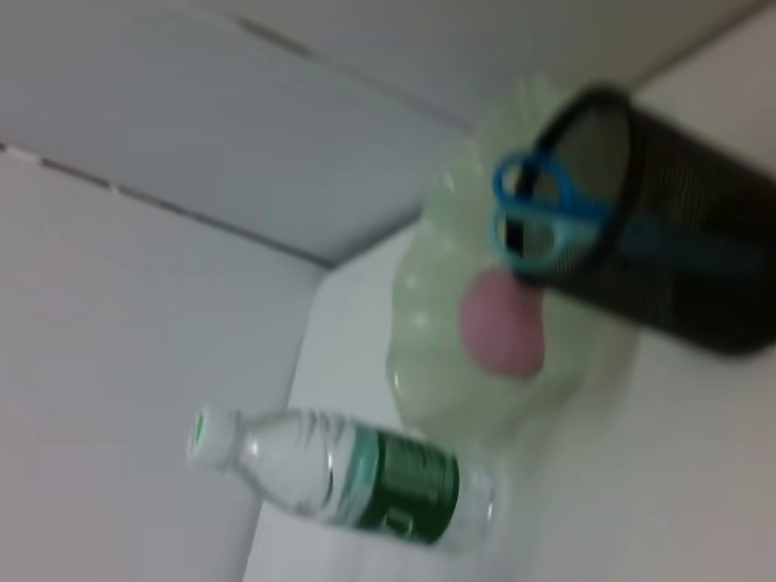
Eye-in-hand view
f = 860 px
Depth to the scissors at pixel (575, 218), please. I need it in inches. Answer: Estimated at 14.4 inches.
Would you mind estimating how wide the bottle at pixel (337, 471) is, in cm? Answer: Just about 5.8 centimeters.
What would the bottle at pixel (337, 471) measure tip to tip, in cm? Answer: 17.9 centimeters end to end.
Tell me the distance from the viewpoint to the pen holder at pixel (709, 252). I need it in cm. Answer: I'd estimate 34.2 centimeters.
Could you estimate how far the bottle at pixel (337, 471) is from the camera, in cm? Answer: Roughly 47.3 centimeters from the viewpoint.
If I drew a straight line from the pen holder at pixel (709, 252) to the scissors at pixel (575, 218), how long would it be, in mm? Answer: Best guess: 56 millimeters.
